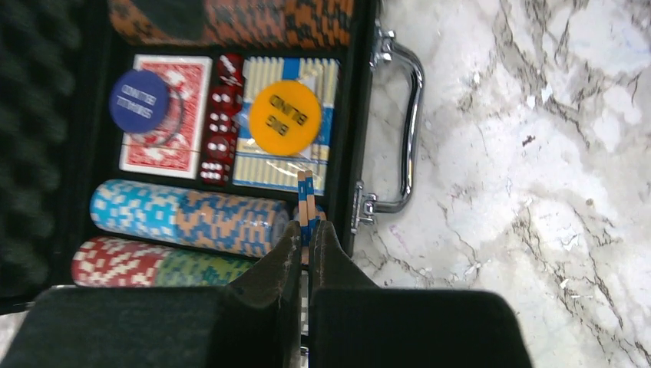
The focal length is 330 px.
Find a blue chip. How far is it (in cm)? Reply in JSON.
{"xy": [139, 103], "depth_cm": 24.2}
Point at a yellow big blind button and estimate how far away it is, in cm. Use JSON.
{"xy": [285, 107], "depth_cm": 21.2}
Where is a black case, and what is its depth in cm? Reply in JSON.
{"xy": [84, 155], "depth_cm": 24.5}
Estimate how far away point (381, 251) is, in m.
0.235
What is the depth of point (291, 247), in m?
0.110
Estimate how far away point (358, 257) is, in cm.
23.8
